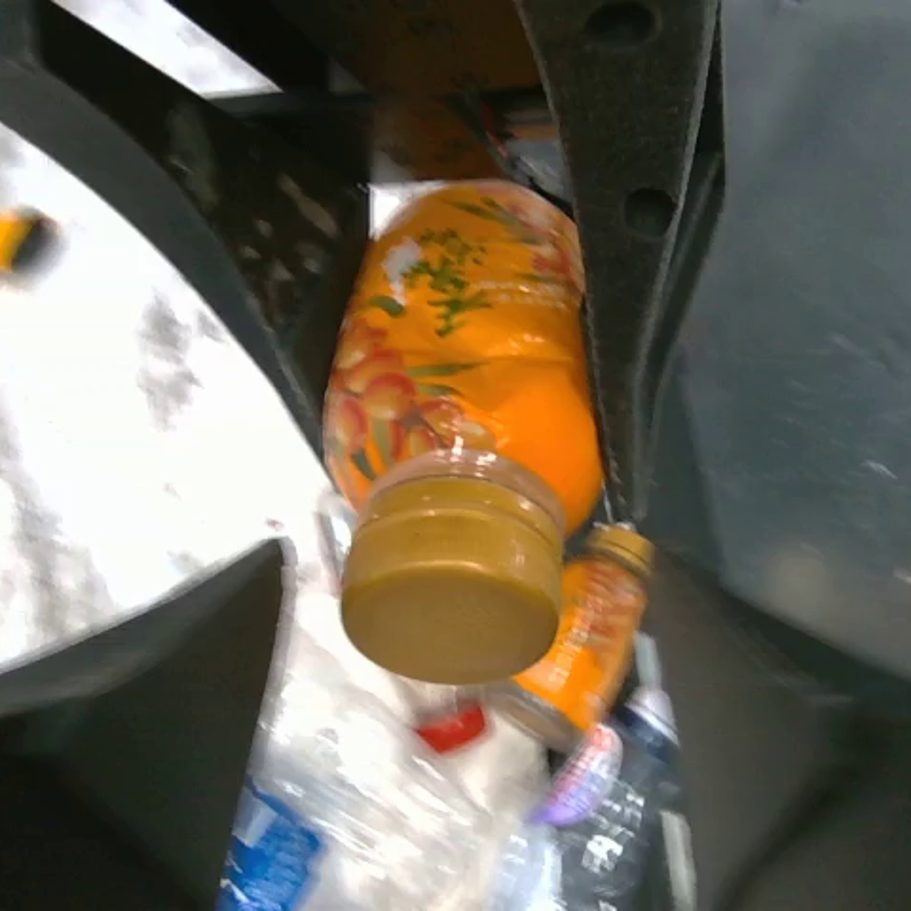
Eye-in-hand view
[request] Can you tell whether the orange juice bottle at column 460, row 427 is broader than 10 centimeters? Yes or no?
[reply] no
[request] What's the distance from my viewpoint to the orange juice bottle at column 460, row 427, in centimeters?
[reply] about 14.0 centimeters
